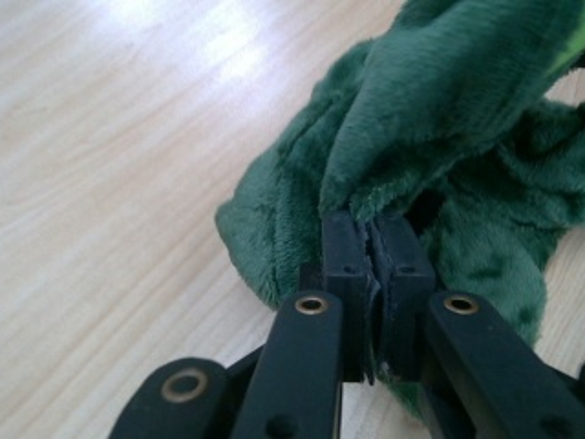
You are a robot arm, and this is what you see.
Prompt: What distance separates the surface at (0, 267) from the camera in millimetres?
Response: around 212 millimetres

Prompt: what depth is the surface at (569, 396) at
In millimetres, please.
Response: around 47 millimetres

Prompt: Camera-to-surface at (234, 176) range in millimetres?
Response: around 216 millimetres

